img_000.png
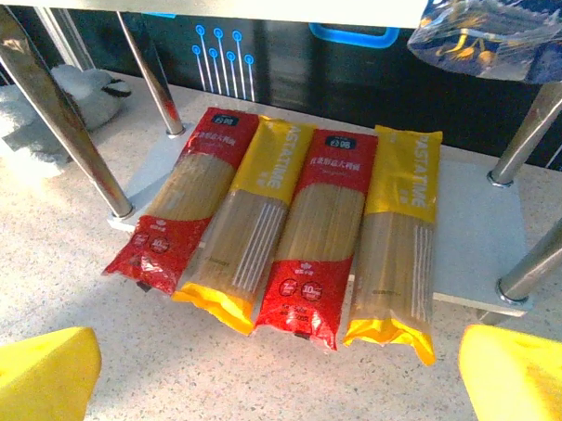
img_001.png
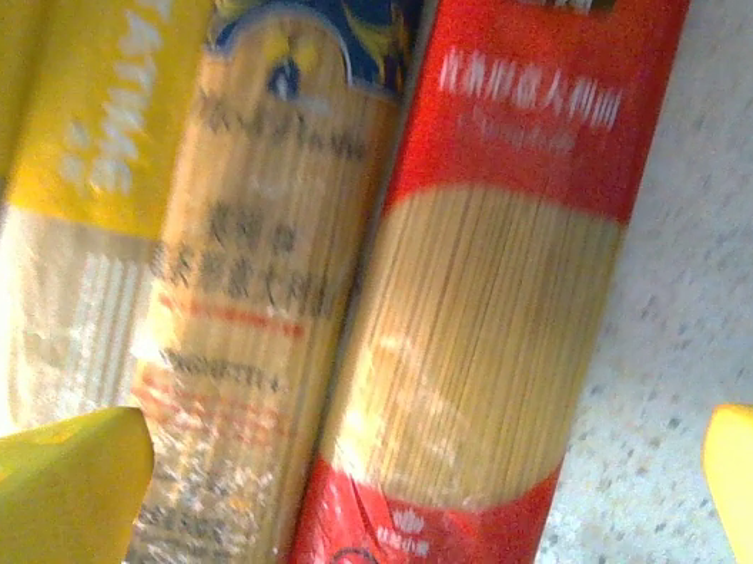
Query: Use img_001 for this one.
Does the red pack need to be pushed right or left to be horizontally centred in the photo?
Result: left
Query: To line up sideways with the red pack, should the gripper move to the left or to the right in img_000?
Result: left
